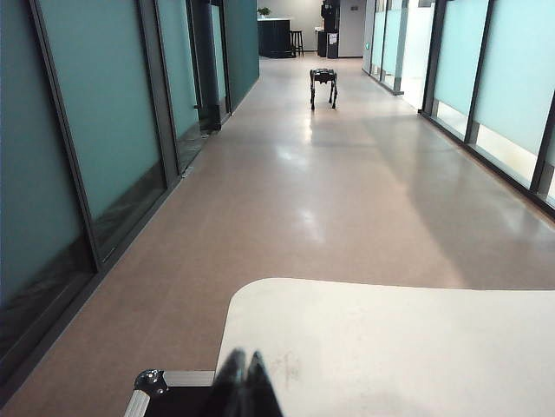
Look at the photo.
the spot at (414, 317) camera distance: 0.37 meters
distance to the spot at (203, 87) minus distance to the spot at (253, 244): 1.97 meters
more remote of the spot at (342, 159) and the spot at (29, 54): the spot at (342, 159)
the spot at (342, 228) z distance from camera: 2.23 meters
spatial distance the spot at (399, 19) to the spot at (203, 87): 3.24 meters
